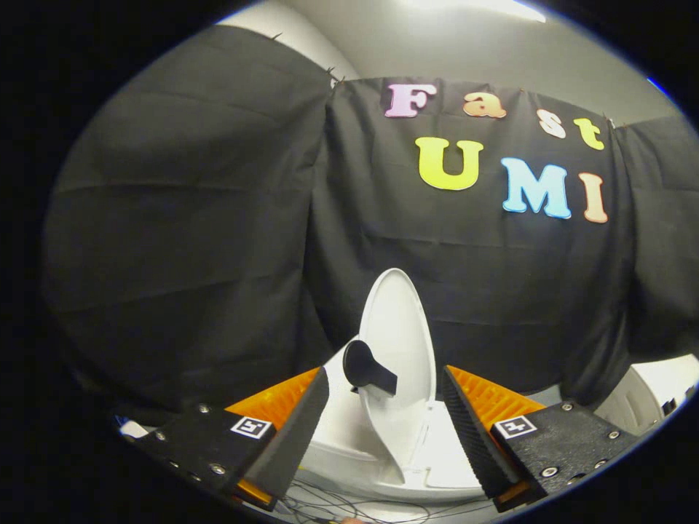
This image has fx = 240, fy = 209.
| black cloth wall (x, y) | column 196, row 240 |
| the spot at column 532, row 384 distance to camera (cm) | 84 |
